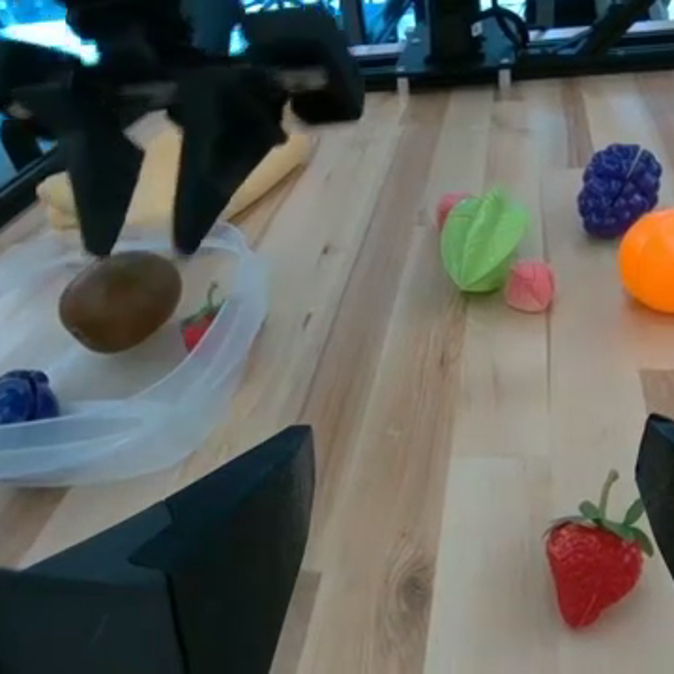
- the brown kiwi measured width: 0.063 metres
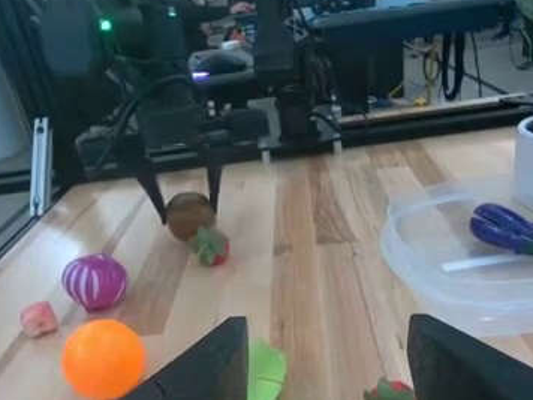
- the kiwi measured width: 0.049 metres
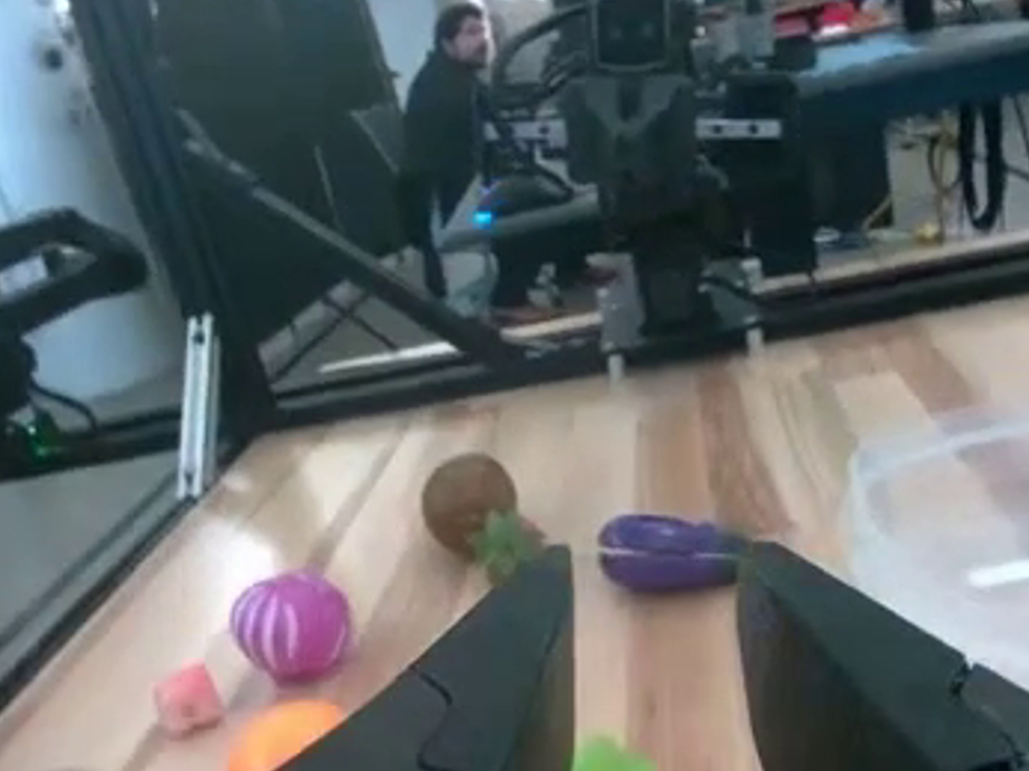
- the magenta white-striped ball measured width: 0.052 metres
